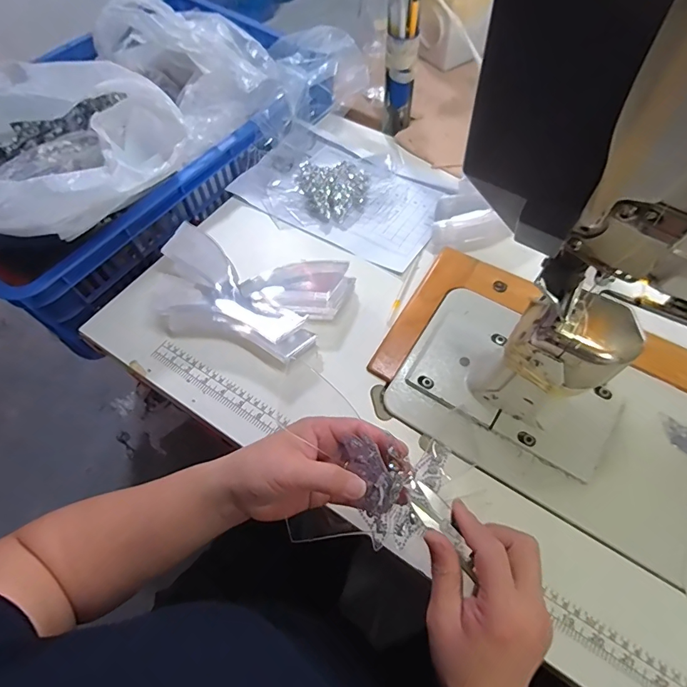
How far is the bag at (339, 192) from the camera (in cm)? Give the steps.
Endpoints: (277, 172), (380, 208)
True span ≈ 15.9 cm
Span in pixels = √((380 − 277)² + (208 − 172)²) = 109 px
Focal length ≈ 440 px
Depth = focal length × true span / span in pixels = 440 × 15.9 / 109 = 64.2 cm
